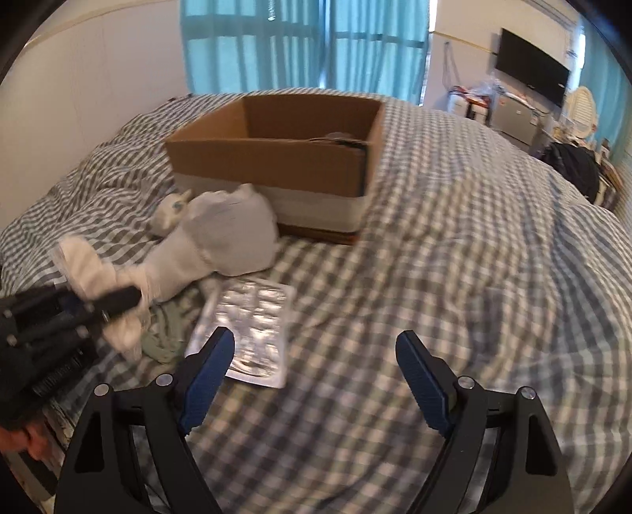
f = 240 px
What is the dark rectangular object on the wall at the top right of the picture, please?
A flat-screen television

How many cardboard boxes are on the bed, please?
One cardboard box

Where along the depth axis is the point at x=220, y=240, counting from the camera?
173mm

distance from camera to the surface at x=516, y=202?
272mm

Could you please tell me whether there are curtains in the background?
Yes, there are blue curtains in the background.

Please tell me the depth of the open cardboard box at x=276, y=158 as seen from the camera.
185mm

